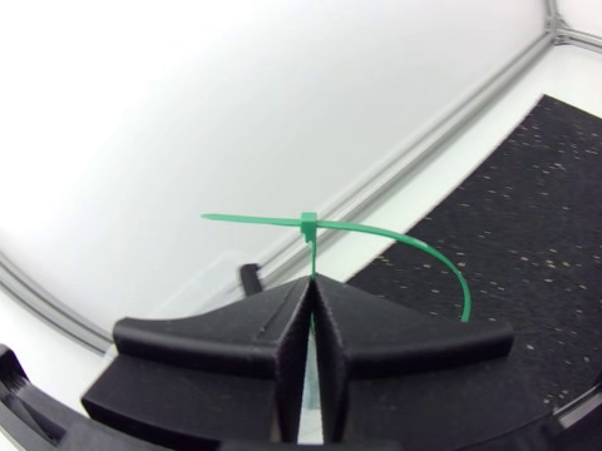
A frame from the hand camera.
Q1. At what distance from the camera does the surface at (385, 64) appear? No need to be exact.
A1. 37 centimeters.

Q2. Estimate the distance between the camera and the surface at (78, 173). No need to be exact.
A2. 29 centimeters.

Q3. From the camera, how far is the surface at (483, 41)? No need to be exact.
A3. 40 centimeters.

